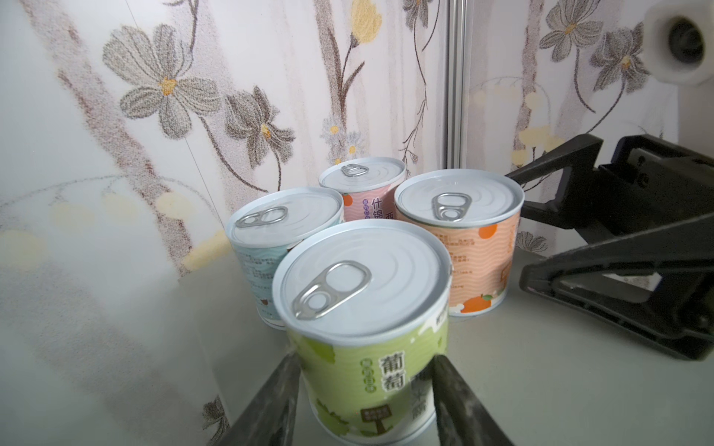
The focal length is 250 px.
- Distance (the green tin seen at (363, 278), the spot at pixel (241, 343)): 10.9 centimetres
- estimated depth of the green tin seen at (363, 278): 10.1 centimetres
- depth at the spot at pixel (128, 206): 26.4 centimetres
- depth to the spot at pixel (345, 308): 8.8 centimetres
